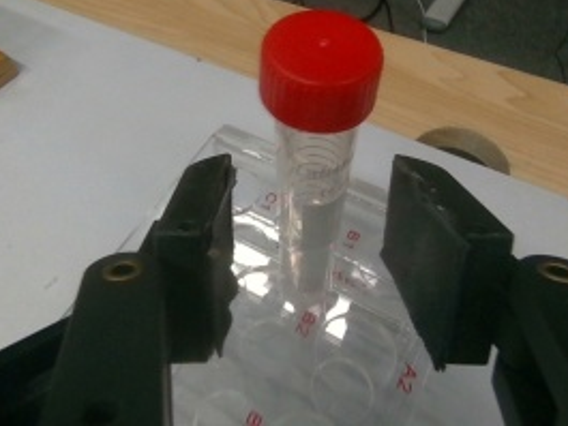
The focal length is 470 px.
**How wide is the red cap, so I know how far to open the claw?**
2.0 centimeters

